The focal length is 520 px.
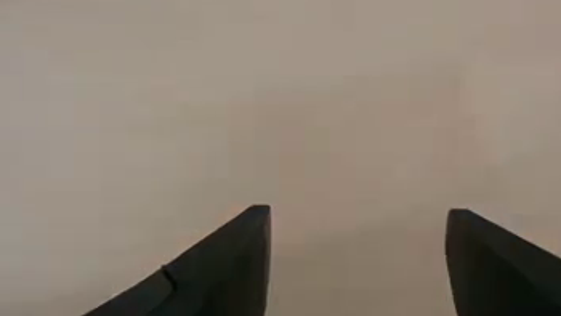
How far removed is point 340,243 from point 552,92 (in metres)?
0.092

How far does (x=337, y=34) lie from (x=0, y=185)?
11.9 cm

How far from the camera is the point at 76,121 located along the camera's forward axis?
170 millimetres

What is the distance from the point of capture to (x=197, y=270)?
0.248ft

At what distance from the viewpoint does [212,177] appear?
172 millimetres

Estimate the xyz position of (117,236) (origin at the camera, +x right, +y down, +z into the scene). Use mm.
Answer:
(-52, 25, 171)

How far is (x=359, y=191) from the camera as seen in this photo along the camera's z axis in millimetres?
175

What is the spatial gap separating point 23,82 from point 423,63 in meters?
0.132

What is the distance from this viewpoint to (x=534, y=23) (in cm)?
17.7

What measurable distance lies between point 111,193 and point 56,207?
0.017 metres

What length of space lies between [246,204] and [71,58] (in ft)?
0.241

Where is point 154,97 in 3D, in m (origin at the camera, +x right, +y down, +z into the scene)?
(-0.041, -0.020, 0.171)

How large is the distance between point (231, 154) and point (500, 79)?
0.097 metres

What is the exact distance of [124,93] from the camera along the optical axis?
0.170 meters

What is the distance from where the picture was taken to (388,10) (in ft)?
0.572

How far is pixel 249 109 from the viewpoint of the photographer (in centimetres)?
17.3

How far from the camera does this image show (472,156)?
0.579 ft

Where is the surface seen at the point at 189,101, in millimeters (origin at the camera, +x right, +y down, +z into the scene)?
(-29, -18, 171)
